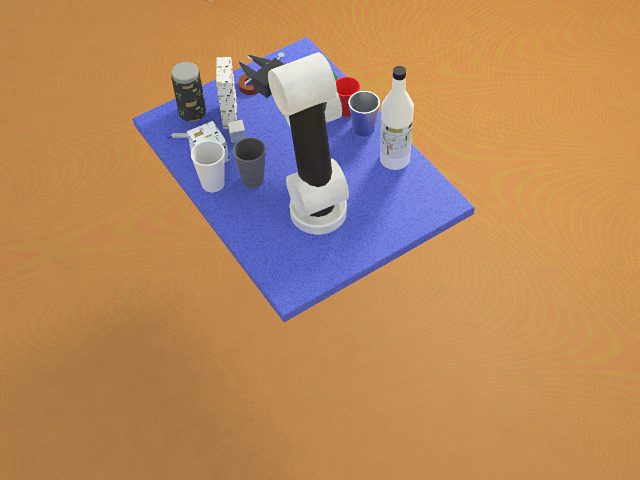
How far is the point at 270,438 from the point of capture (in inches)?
112.28

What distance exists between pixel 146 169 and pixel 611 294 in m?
1.635

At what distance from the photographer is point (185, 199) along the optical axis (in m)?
3.394

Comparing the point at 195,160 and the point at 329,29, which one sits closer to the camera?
the point at 195,160

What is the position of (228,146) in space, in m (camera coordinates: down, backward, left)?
(-0.239, -2.513, 0.234)

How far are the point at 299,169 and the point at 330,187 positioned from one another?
84mm

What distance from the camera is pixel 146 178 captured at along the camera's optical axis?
3456 mm

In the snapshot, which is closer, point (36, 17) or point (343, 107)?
point (343, 107)

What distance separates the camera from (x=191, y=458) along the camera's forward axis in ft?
9.256

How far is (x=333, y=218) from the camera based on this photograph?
2.320 m

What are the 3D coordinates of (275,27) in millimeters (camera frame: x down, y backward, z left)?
(-844, -3909, 177)

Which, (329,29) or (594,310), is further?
(329,29)

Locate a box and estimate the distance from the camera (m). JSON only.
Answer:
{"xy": [226, 90], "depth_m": 2.438}

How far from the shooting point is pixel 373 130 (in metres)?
2.520

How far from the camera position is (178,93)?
2.487 meters

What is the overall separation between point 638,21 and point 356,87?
183.3 cm

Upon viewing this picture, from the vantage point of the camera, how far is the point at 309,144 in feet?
7.090

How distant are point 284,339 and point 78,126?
1.204 metres
